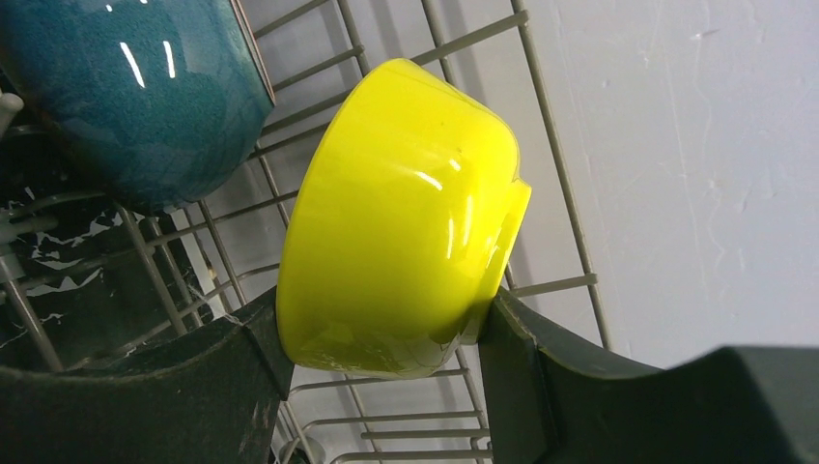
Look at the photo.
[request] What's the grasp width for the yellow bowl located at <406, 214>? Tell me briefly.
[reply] I'd put it at 6.1 cm.
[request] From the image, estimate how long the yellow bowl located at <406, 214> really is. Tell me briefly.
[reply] close to 9.1 cm
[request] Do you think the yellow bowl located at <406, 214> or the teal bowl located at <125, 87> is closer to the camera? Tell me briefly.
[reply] That's the yellow bowl.
